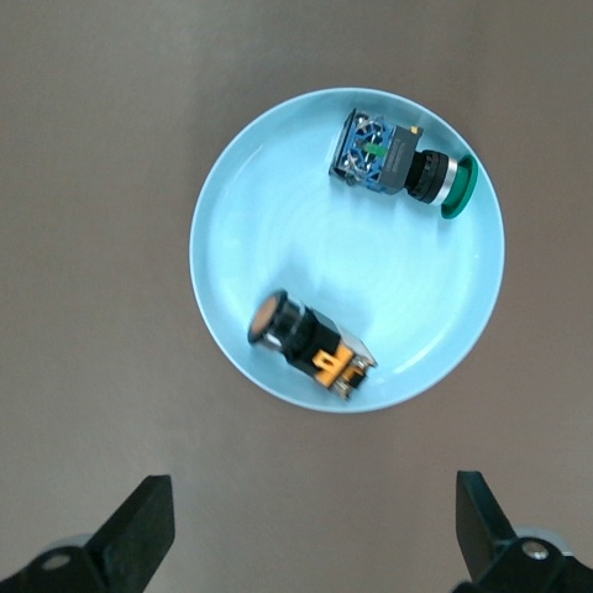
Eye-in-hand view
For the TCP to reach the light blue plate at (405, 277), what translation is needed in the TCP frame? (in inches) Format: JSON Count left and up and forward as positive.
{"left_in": -1.8, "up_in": 2.6, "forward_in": 5.6}
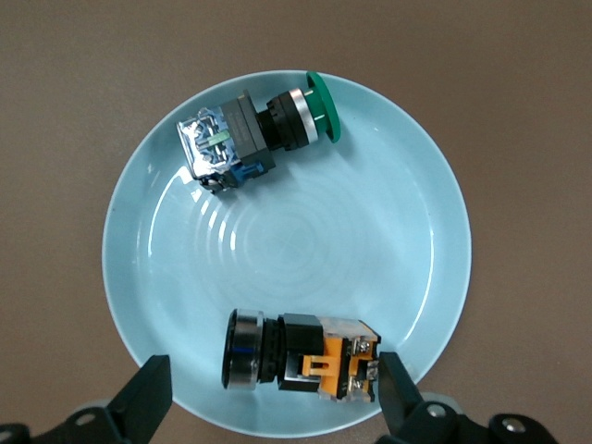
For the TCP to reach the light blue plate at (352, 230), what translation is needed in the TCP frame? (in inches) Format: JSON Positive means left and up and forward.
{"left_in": -1.6, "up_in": 2.2, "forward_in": 1.4}
